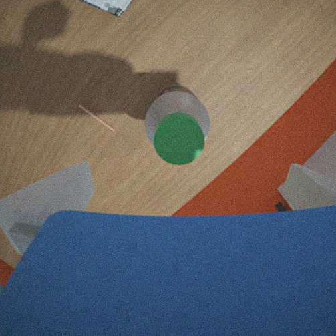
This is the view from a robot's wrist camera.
Operator: from the fingertips, is the driver bit at (96, 118) under 300 mm away
Format: JSON
Robot: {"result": true}
Operator: Distance, please: fingertips to the bottle at (177, 127). Give it in mm. Format: JSON
Robot: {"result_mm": 34}
